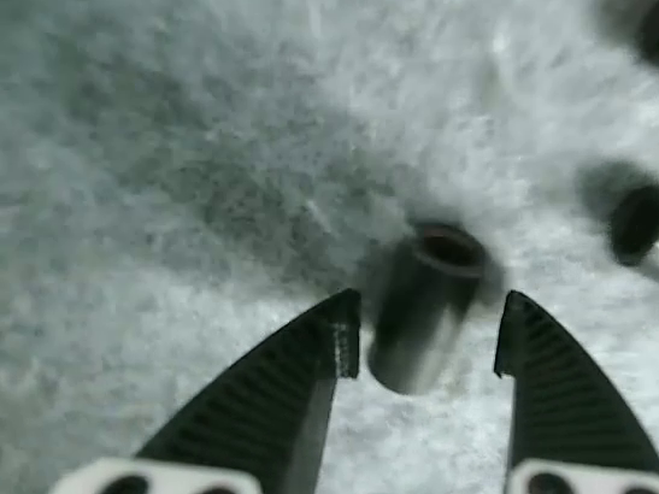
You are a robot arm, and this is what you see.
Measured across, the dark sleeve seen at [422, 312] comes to 1.9 centimeters.
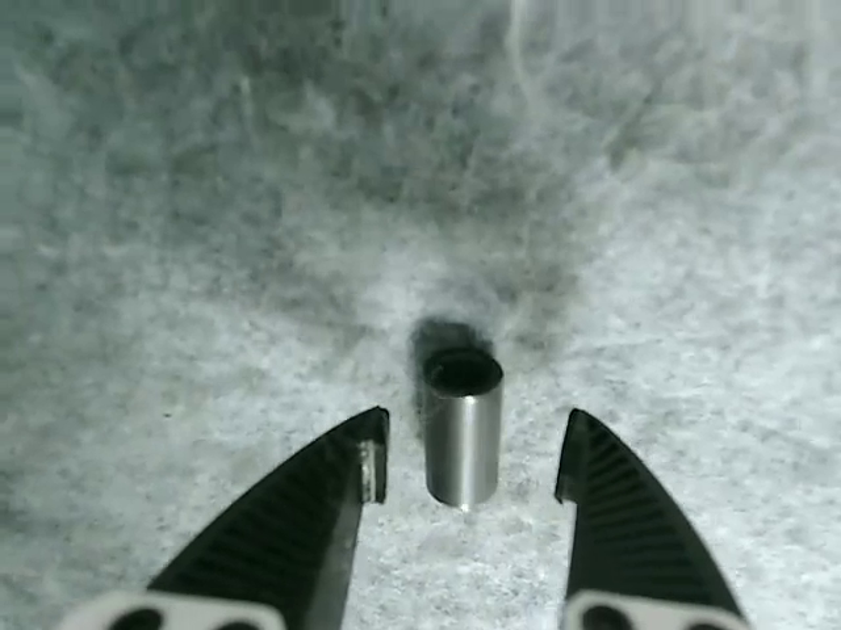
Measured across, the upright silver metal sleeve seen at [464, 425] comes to 1.7 centimeters.
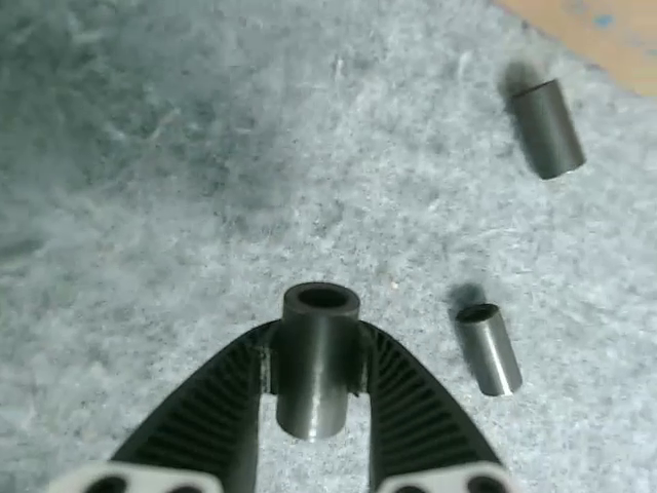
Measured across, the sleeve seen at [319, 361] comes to 2.4 centimeters.
